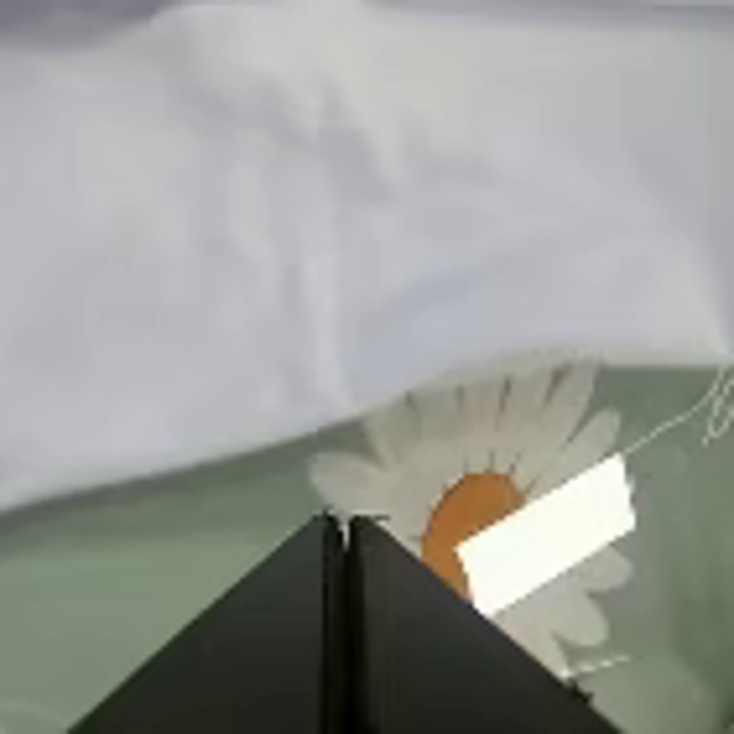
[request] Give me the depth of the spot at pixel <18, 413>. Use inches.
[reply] 10.3 in.
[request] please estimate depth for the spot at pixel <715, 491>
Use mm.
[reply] 402 mm.
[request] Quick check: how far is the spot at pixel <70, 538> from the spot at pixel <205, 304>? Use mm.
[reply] 61 mm.
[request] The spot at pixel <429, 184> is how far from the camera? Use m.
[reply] 0.325 m.
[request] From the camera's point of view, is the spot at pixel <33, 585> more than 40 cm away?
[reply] Nope.
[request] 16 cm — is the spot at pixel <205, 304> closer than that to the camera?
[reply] Nope.
